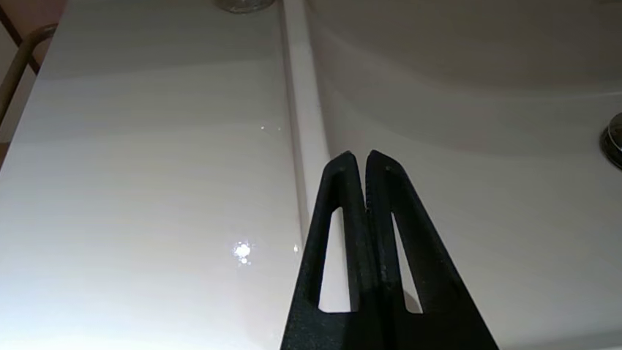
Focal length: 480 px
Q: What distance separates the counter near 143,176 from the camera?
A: It's about 375 mm away.
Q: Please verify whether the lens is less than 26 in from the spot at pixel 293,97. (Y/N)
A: Y
